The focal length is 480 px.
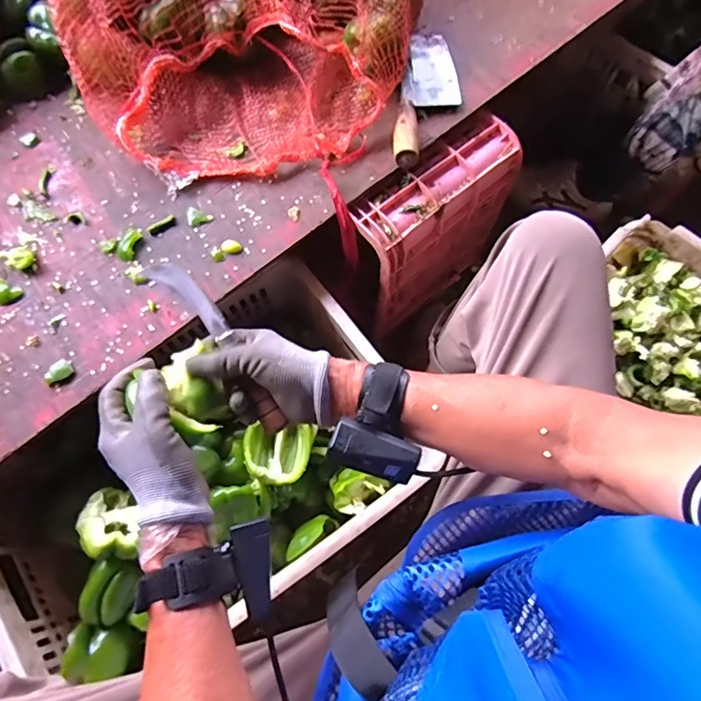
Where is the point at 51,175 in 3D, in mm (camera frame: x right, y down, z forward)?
(-398, -232, 642)

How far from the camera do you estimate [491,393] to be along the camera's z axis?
1.224 ft

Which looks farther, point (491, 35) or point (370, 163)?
point (491, 35)

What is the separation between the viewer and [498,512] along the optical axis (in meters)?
0.42

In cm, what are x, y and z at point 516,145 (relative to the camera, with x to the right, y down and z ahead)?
(23.3, -28.9, 68.1)

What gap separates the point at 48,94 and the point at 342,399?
2.174ft

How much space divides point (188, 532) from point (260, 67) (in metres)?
0.63

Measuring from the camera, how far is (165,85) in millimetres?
650

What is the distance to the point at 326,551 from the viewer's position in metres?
0.54

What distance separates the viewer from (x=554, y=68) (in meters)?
0.90

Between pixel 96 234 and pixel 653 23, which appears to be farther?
pixel 653 23

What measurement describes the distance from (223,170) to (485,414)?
47.3 centimetres

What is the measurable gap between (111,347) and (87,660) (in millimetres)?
358

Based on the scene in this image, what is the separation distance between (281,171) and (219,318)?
0.949ft

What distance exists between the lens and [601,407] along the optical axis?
34.2 cm

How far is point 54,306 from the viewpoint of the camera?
0.57m

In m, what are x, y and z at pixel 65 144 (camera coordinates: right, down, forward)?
(-0.388, -0.281, 0.659)

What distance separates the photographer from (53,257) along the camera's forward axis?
59.5cm

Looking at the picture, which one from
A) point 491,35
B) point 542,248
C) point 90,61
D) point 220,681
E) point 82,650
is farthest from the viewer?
point 491,35

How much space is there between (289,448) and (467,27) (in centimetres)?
67.5

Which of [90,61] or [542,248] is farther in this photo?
[90,61]

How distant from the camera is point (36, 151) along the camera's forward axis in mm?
656

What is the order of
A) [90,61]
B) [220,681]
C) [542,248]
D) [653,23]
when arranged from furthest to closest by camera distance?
[653,23] → [90,61] → [542,248] → [220,681]
